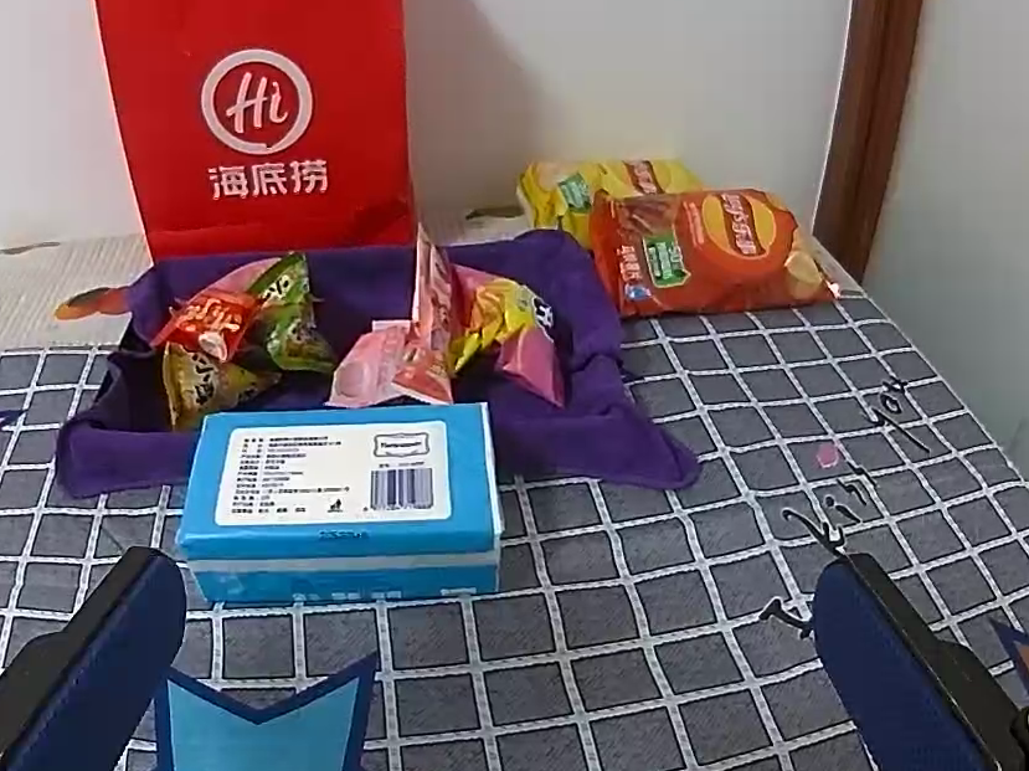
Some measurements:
Q: If a grasp were aimed at the exact centre of this view, on which side of the blue rectangular tissue box at column 302, row 505 would the gripper close, left or right?
A: right
Q: Is the right half of the image free of the blue rectangular tissue box at column 302, row 505?
A: yes
